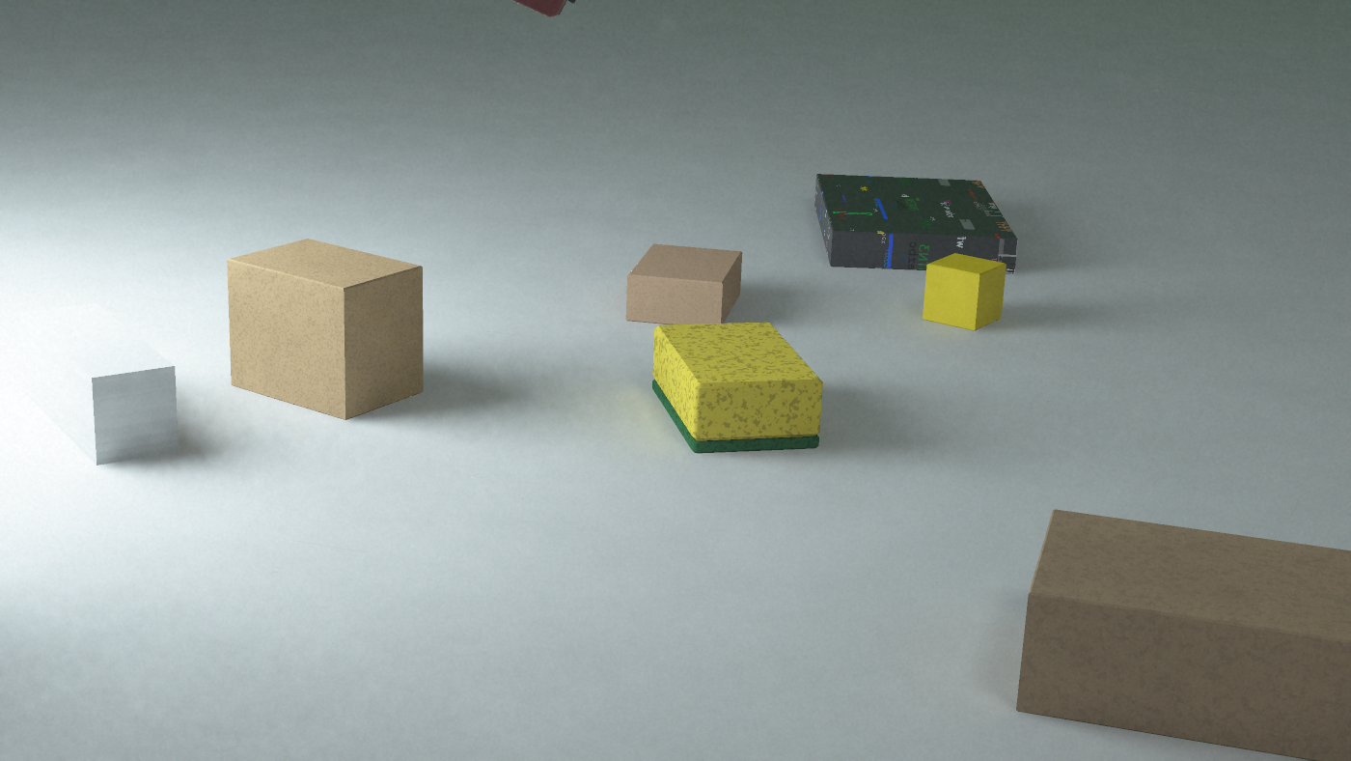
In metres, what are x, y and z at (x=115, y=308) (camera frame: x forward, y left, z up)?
(1.135, 0.323, 0.041)

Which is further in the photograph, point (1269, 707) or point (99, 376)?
point (99, 376)

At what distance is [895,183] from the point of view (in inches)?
55.73

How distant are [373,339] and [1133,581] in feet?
1.39

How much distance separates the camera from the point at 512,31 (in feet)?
7.15

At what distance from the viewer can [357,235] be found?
1314 mm

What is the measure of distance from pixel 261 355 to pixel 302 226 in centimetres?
35.0

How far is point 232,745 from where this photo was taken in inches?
26.23

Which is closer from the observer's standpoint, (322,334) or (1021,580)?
(1021,580)

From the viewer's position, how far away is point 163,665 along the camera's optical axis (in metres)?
0.72

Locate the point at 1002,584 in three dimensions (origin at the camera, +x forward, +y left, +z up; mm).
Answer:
(817, -136, -85)

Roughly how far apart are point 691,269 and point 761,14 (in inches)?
50.50

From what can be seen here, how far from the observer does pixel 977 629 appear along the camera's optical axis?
0.78 m

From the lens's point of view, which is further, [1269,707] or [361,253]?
[361,253]

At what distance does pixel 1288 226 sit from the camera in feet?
4.74

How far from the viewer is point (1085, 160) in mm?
1639

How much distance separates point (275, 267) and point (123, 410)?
11.8 cm

